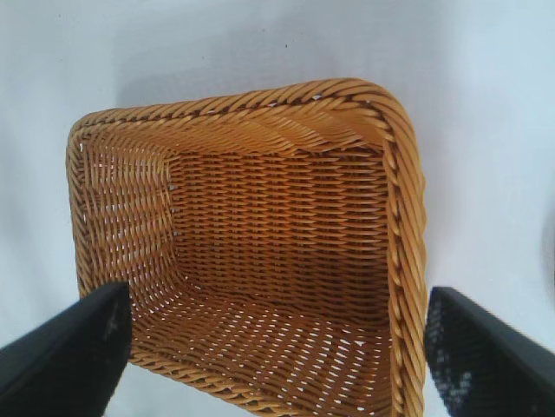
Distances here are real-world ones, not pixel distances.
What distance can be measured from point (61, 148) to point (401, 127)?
0.41 m

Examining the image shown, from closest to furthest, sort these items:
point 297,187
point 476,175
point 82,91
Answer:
point 476,175
point 297,187
point 82,91

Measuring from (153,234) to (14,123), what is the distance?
0.916 ft

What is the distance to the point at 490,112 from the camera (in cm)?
24.5

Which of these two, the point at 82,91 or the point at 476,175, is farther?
the point at 82,91

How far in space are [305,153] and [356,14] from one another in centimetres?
9.4

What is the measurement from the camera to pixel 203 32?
0.35 m

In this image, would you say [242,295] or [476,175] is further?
[242,295]

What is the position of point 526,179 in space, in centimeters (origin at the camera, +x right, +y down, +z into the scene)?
(13.3, -1.6, 24.0)

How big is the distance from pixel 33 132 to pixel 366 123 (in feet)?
1.44

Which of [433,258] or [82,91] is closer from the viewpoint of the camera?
[433,258]

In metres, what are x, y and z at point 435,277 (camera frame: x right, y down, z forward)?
(0.095, 0.043, 0.273)

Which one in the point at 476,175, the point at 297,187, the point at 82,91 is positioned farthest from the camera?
the point at 82,91

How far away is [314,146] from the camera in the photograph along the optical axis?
290mm

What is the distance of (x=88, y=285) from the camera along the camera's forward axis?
0.36 meters

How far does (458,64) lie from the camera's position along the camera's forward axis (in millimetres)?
251

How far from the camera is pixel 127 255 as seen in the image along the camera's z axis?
374 millimetres

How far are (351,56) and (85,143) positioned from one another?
0.686 ft

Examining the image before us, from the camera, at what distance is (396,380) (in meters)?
0.20

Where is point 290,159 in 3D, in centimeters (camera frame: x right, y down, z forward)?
(0.7, -3.5, 31.2)

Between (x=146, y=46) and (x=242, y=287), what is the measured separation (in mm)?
226

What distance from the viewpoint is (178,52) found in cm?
36.6

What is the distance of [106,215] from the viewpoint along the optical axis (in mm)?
359
